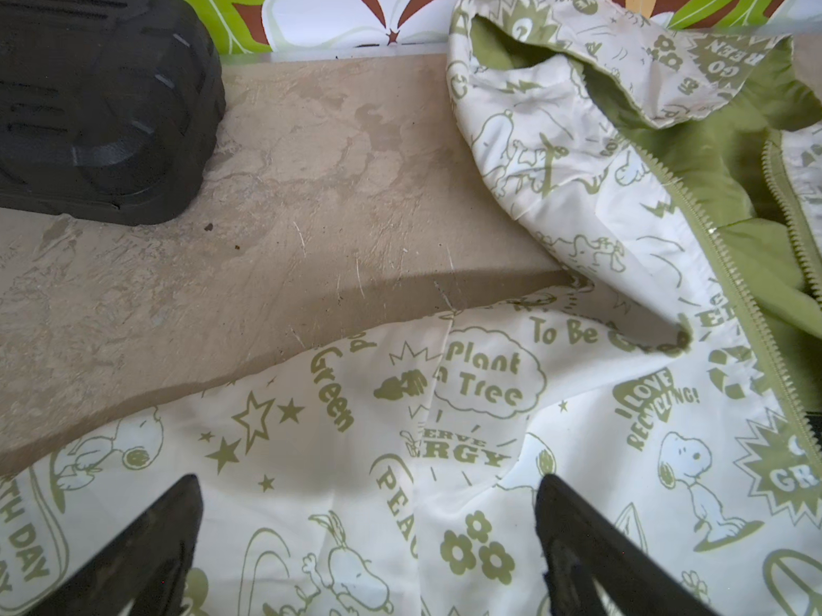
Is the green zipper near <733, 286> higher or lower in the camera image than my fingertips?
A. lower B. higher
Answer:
B. higher
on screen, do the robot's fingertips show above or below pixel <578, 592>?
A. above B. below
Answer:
A. above
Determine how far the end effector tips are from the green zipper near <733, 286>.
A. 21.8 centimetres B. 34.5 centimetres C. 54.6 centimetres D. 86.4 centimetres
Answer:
A. 21.8 centimetres
